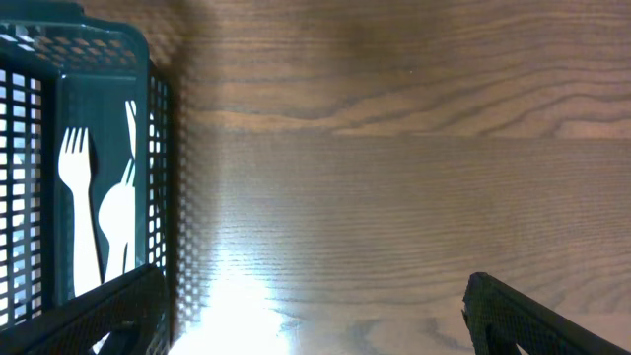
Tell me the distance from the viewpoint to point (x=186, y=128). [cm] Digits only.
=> 29.5
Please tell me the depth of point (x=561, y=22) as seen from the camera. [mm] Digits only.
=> 314
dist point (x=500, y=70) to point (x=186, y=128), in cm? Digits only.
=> 30.7
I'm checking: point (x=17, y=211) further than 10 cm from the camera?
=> yes
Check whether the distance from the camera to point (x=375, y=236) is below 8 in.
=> no
